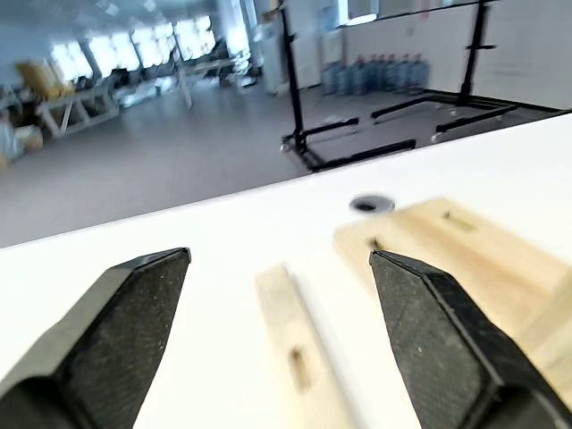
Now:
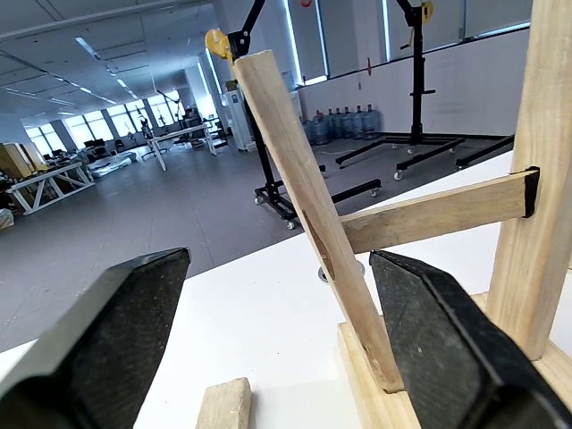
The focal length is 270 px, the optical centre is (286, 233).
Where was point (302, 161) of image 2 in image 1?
moved
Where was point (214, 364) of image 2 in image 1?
[257, 257]
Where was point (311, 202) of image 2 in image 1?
moved
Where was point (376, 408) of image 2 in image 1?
hidden
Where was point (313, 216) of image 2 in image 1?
moved
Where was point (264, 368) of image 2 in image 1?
[301, 264]
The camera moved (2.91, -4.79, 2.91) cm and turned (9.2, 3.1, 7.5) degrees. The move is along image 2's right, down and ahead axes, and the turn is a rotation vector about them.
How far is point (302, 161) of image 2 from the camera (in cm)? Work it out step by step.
In image 1: it moved, so can't triangulate
Depth ≈ 13.9 cm
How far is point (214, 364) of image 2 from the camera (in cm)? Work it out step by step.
In image 1: (257, 257)
Lens distortion: small
Without the rotation = (257, 257) rotated by (-9.2, -3.1, -7.5) degrees = (247, 307)
Parallax in y = 307 - 364 = -57 px
Pixels from centre = 307 - 233 = 74 px
Depth = (focal length * move down - pixels from centre * move ahead) / parallax = (270 * (-4.79) - 74 * 2.91) / (-57) = (-1293.3 - 215.34) / (-57) = -1508.64 / (-57) = 26.5 cm
